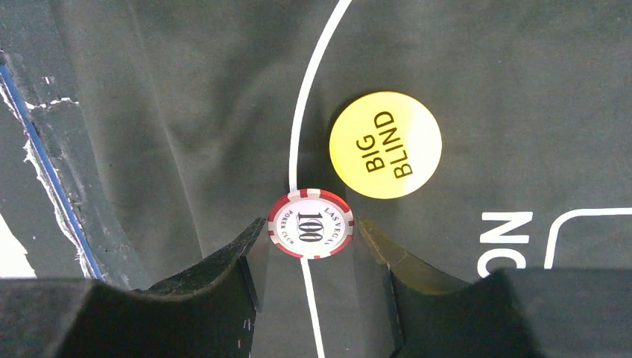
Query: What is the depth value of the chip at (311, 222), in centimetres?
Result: ~14.6 cm
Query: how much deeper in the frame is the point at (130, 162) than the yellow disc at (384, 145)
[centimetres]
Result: ~3.8 cm
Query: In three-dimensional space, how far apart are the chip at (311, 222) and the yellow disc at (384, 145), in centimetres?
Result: ~4.8 cm
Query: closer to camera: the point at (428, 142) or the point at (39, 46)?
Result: the point at (428, 142)
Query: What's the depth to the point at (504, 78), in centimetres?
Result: ~13.1 cm
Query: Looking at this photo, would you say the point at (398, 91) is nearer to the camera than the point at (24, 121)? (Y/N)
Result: Y
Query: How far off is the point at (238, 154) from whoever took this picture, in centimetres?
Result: ~16.8 cm
